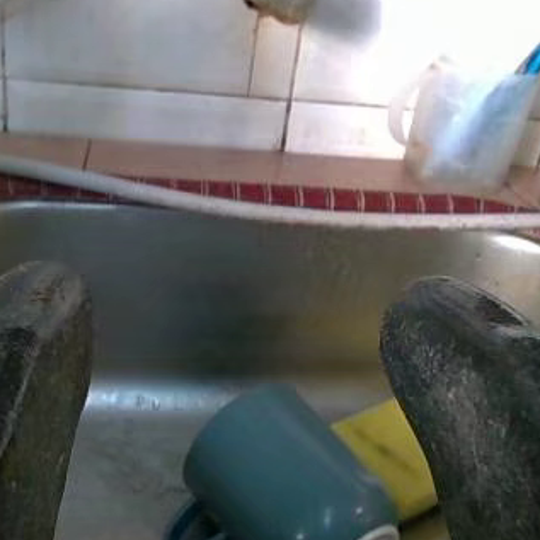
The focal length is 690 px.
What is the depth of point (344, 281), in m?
0.42
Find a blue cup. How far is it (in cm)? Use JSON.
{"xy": [287, 518], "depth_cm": 32.2}
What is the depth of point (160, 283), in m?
0.41
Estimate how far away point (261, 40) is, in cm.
44.4
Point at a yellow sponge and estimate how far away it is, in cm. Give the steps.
Location: (379, 433)
Opposite edges: (362, 411), (418, 514)
Span in pixels = √((418 - 362)² + (514 - 411)²) = 117 px
Real span ≈ 7.0 cm
Depth = focal length · real span / span in pixels = 690 · 7.0 / 117 = 41.3 cm
